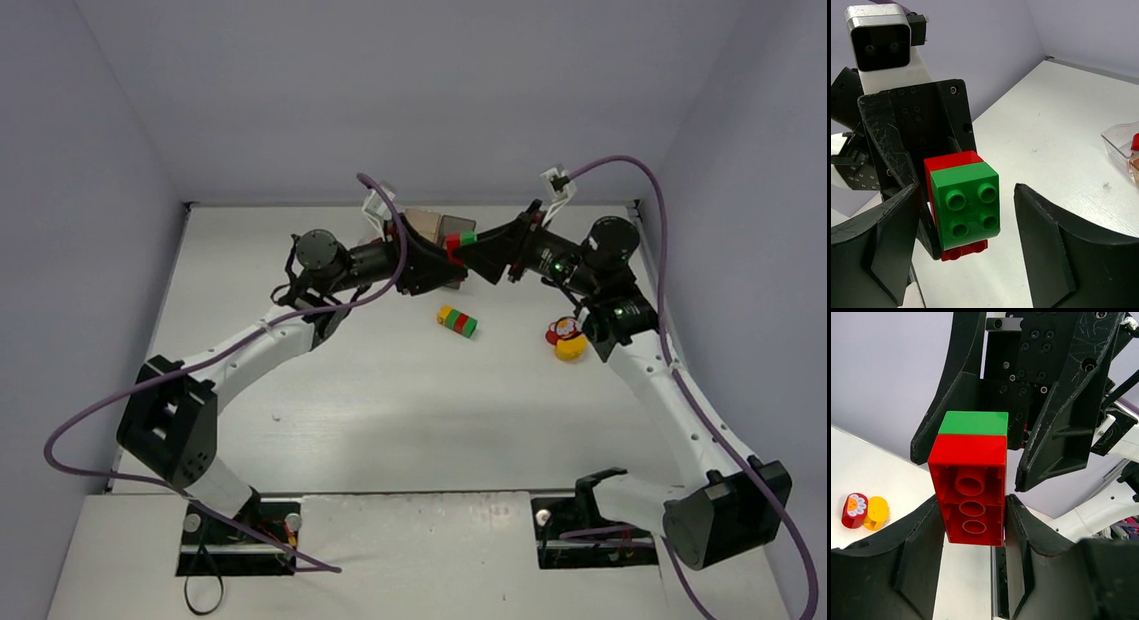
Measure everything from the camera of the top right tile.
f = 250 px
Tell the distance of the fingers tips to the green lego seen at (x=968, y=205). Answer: Approximately 2.4 centimetres.
